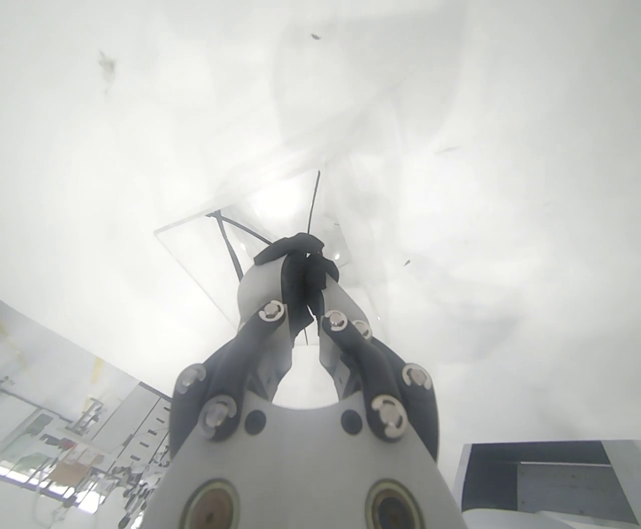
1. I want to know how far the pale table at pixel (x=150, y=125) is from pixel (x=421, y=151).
about 0.15 m
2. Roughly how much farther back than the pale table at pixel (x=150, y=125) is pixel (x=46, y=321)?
about 0.26 m
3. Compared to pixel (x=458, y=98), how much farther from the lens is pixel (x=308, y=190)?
about 0.04 m
